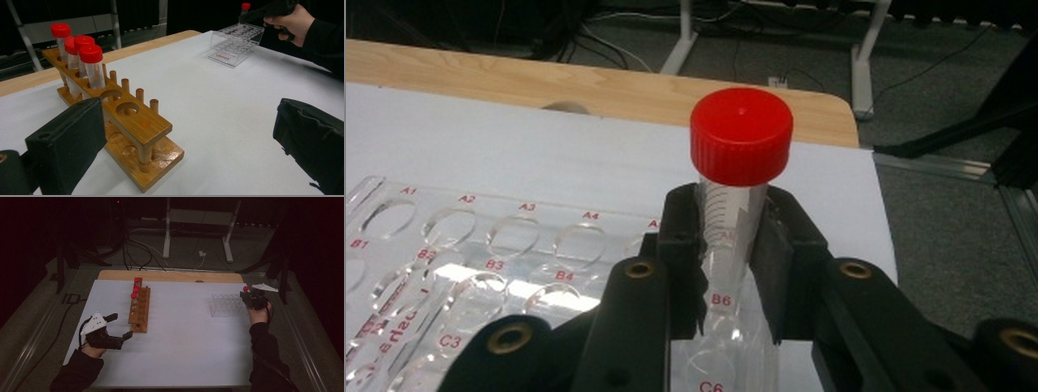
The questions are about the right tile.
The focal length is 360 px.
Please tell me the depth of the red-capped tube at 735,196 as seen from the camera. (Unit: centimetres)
About 7.4 centimetres from the camera.
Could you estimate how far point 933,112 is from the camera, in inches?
It's 50.2 inches away.
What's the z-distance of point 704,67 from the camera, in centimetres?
It's about 148.0 centimetres away.
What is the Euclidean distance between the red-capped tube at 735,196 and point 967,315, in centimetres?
Close to 100.8 centimetres.
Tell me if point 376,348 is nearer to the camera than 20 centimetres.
Yes
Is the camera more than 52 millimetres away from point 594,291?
Yes
